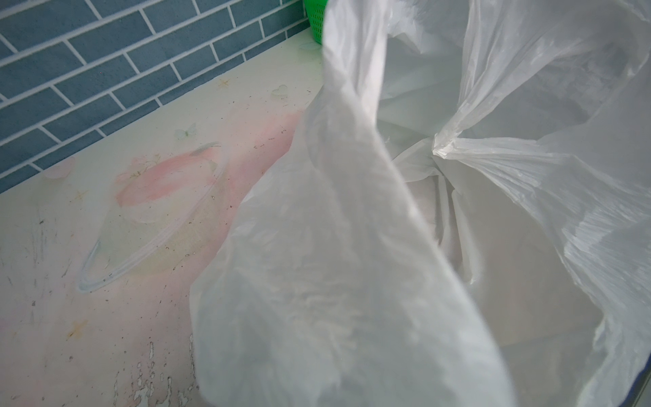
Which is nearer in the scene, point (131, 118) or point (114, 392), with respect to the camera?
point (114, 392)

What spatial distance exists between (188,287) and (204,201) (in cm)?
11.9

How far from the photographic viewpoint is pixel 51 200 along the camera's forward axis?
37.1cm

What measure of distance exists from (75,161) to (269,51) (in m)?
0.435

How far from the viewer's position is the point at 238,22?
50.2 centimetres

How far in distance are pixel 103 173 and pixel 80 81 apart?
15.9 centimetres

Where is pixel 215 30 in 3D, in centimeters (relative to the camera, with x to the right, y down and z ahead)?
(-21.7, -37.9, 48.4)

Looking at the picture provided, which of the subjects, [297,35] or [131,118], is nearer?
[131,118]

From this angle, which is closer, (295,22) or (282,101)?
(282,101)

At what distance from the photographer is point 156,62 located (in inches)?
17.71

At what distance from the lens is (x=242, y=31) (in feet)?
1.697

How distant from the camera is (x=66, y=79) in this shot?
1.261 feet

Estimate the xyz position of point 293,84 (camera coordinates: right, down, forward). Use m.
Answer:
(-0.048, -0.257, 0.458)

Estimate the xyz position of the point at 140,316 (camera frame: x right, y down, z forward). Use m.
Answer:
(-0.210, 0.106, 0.272)

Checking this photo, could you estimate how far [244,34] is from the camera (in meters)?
0.523

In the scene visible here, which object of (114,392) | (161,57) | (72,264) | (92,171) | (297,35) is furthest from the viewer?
(297,35)

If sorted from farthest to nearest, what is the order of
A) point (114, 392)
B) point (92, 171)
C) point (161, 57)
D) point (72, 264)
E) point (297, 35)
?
1. point (297, 35)
2. point (161, 57)
3. point (92, 171)
4. point (72, 264)
5. point (114, 392)

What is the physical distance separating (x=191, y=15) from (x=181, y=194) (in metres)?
0.349

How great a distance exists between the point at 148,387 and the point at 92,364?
7.7 centimetres

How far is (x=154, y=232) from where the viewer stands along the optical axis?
0.325 metres

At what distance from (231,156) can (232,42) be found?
31.5 cm

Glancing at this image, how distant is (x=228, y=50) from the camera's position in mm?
520

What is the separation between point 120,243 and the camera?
321mm
